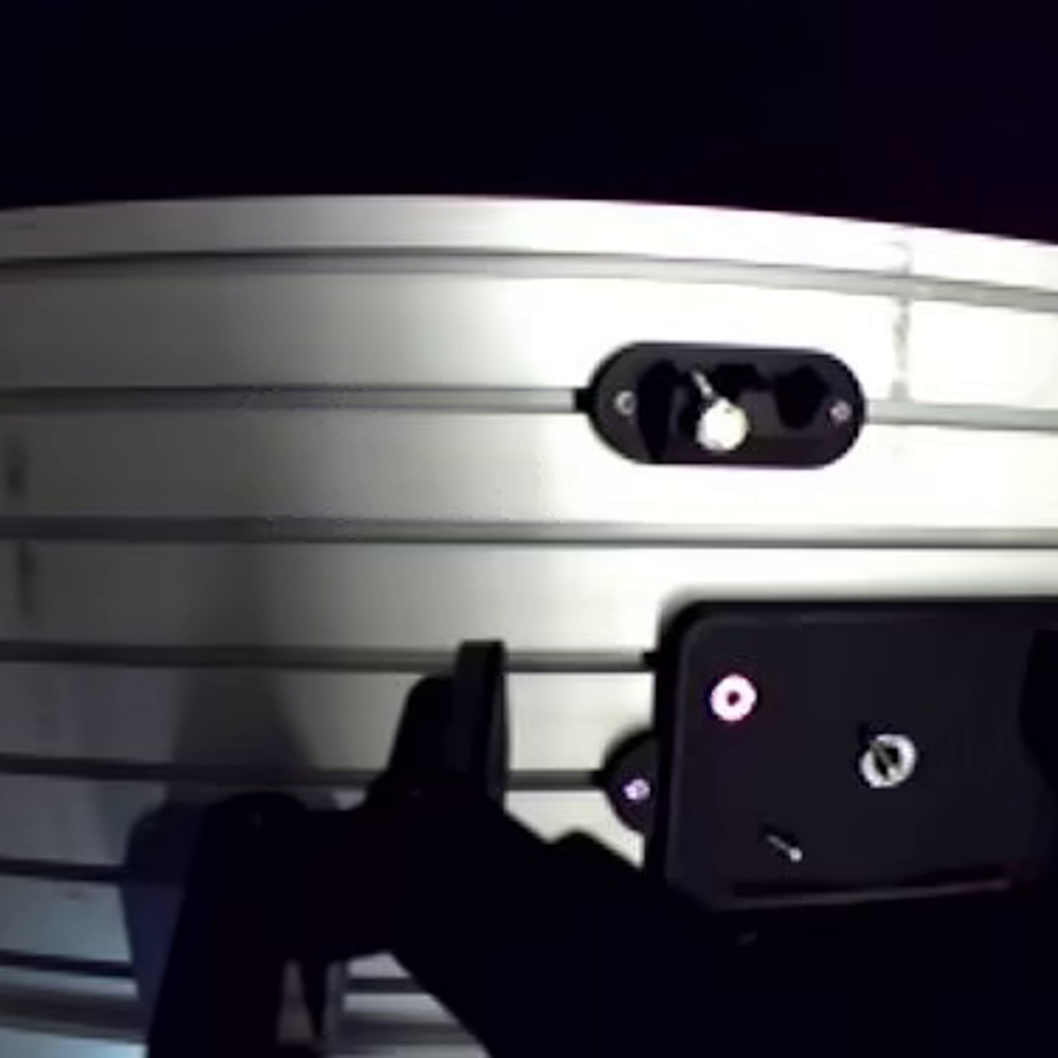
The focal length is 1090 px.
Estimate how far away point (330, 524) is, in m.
0.402
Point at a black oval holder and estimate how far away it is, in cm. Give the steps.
Position in the image: (648, 403)
Endpoints: (575, 400), (864, 410)
Size in pixels = sqrt((864 - 575)**2 + (410 - 400)**2) = 289 px
Actual size ~ 11.0 cm
Distance = focal length * actual size / size in pixels = 1090 * 11.0 / 289 = 41.5 cm
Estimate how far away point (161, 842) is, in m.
0.374
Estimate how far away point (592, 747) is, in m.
0.426
